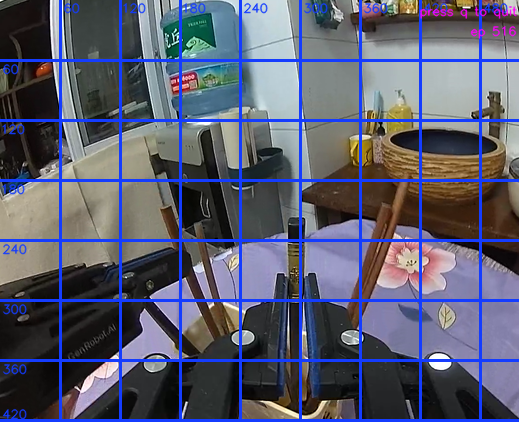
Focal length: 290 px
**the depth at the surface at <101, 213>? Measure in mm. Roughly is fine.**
943 mm

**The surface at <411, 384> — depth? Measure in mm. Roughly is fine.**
58 mm

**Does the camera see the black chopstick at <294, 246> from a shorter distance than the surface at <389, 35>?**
yes

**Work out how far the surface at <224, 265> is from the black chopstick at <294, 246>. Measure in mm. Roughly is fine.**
486 mm

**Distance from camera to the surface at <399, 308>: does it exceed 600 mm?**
no

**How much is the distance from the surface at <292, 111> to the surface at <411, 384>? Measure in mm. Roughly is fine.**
896 mm

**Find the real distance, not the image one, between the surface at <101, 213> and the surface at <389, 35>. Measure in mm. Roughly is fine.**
1272 mm

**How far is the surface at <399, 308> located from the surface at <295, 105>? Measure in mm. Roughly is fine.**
682 mm

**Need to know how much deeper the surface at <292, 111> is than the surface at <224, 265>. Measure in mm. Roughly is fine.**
289 mm

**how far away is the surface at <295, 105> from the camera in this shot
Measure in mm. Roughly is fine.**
854 mm

